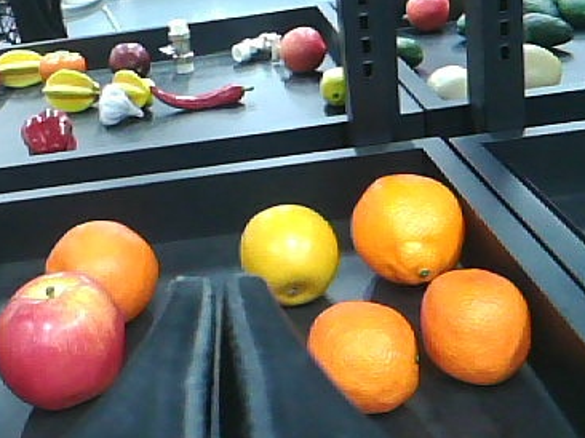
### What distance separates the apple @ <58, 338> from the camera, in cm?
Around 55.8 cm.

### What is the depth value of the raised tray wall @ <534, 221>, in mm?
Around 651 mm.

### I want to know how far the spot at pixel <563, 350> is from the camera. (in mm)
Around 535 mm.

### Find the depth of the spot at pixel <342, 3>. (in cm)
Around 78.3 cm.

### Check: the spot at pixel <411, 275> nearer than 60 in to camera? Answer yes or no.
Yes.

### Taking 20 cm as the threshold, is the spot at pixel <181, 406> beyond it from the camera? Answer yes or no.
No.

